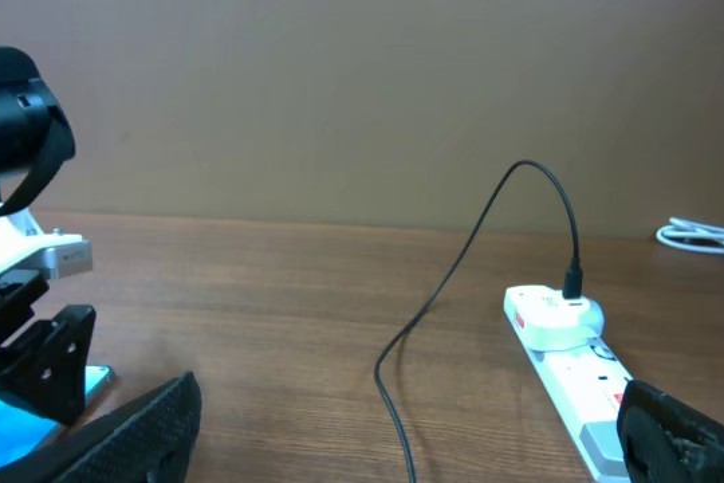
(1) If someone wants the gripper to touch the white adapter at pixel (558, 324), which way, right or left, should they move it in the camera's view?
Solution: right
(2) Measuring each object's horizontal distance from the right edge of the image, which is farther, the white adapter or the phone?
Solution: the phone
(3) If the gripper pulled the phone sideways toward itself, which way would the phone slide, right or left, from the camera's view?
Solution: right
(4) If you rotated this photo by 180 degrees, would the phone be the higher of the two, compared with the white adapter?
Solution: yes
